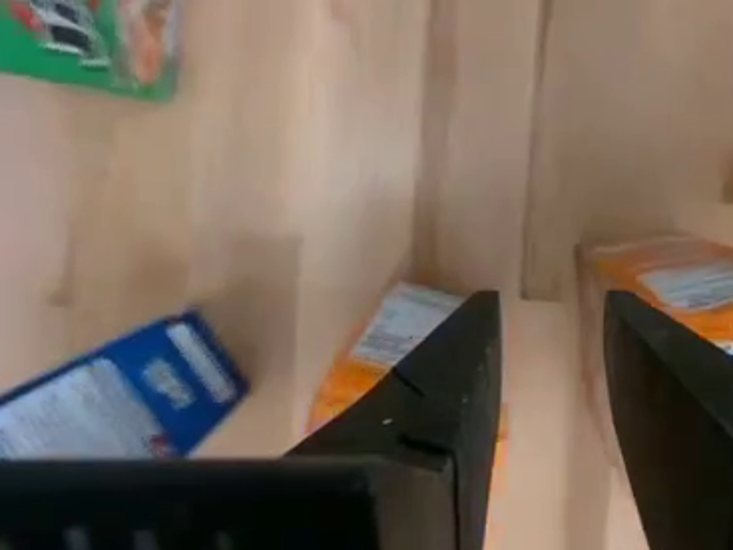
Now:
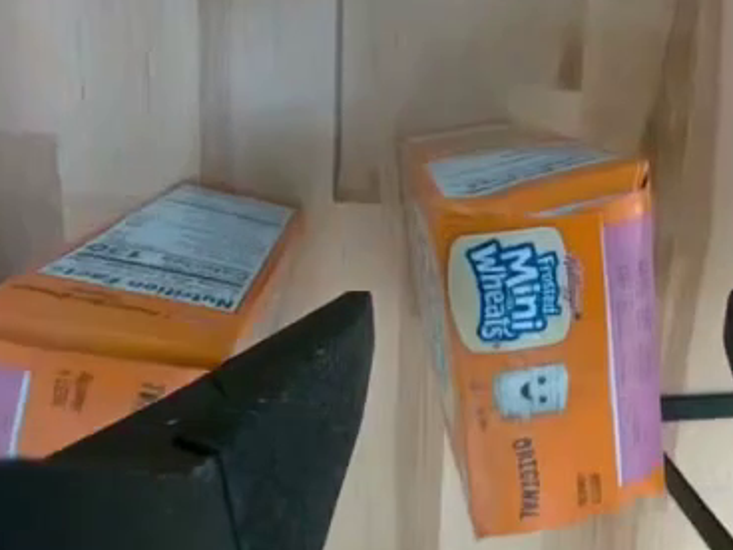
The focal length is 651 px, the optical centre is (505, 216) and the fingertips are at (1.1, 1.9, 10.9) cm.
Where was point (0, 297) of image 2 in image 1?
[336, 377]
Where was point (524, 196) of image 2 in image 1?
out of view
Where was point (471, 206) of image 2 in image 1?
[695, 318]
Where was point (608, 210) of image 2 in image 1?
out of view
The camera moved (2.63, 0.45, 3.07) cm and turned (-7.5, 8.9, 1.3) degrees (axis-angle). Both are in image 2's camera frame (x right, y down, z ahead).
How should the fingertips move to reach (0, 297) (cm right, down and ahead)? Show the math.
Same point in image 1: (336, 377)
Lens distortion: small
Without the rotation = (336, 377) rotated by (7.5, -8.9, -1.3) degrees = (231, 300)
Disparity in x = 231 - 0 = 231 px
Pixels from centre = 231 - 505 = -274 px
Depth = (focal length * move right - pixels from centre * move ahead) / disparity = (651 * 2.63 - (-274) * 3.07) / 231 = (1712.13 - (-841.18)) / 231 = 2553.31 / 231 = 11.1 cm
Right of the camera = (x - centre x) * depth / focal length = (0 - 505) * 11.1 / 651 = -8.6 cm
Down from the camera = (y - centre y) * depth / focal length = (297 - 216) * 11.1 / 651 = 1.4 cm
Offset = (right, down, depth) - fingertips = (-8.6, 1.4, 11.1) - (1.1, 1.9, 10.9) = (-9.7, -0.5, 0.2) cm
Would the fingertips close on that exact spot? no
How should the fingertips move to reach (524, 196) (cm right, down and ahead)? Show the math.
Same point in image 1: out of view, so can't triangulate
Depth by eye: about 11.9 cm
Right of the camera = (x - centre x) * depth / focal length = (524 - 505) * 11.9 / 651 = 0.3 cm
Down from the camera = (y - centre y) * depth / focal length = (196 - 216) * 11.9 / 651 = -0.4 cm
Offset = (right, down, depth) - fingertips = (0.3, -0.4, 11.9) - (1.1, 1.9, 10.9) = (-0.8, -2.3, 1.0) cm
Would the fingertips close on that exact spot? no
